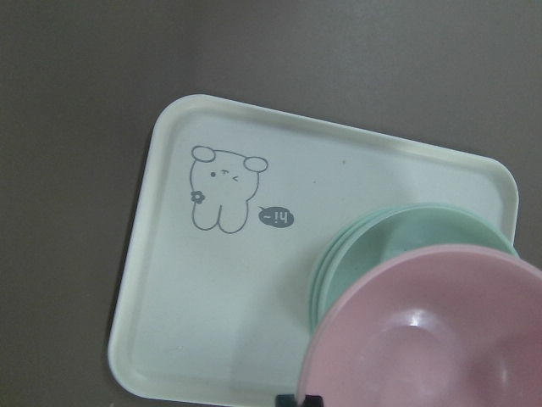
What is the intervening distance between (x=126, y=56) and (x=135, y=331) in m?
0.203

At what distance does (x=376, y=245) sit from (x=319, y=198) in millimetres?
57

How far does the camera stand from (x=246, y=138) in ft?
0.999

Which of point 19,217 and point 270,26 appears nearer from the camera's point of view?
point 19,217

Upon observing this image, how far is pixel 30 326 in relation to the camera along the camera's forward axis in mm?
275

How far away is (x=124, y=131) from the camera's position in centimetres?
29.1

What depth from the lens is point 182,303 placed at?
0.957 ft

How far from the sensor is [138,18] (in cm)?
29.6

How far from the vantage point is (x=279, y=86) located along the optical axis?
0.312 m

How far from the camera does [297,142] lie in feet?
1.022

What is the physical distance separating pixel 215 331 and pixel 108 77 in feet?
0.671

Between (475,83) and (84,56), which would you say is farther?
(475,83)

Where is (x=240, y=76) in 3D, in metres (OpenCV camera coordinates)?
(-0.024, -0.101, 0.307)

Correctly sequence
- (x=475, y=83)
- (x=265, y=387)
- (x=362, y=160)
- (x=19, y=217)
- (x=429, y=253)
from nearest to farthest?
1. (x=429, y=253)
2. (x=19, y=217)
3. (x=265, y=387)
4. (x=362, y=160)
5. (x=475, y=83)

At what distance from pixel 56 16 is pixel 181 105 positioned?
111 millimetres

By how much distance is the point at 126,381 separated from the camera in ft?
0.911

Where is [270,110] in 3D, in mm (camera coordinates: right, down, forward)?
(-1, -73, 302)

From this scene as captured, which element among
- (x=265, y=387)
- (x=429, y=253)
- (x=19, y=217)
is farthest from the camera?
(x=265, y=387)

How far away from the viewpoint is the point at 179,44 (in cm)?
30.0

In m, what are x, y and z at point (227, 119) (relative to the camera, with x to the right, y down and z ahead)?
(-0.034, -0.066, 0.302)

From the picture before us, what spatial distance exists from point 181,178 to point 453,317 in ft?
0.661

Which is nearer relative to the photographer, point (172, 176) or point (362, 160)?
point (172, 176)

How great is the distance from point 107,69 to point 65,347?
0.202 meters
